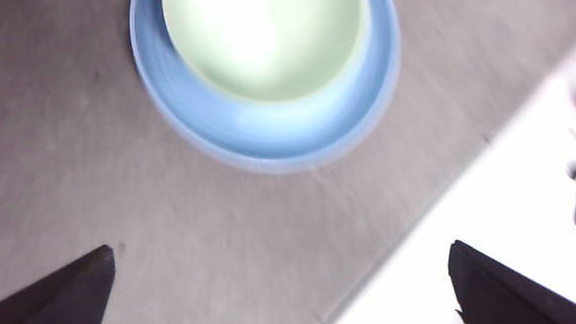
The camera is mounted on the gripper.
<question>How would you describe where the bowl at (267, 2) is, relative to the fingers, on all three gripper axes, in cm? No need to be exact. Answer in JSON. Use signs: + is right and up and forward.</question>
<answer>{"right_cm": -1, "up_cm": 5, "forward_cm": 27}</answer>
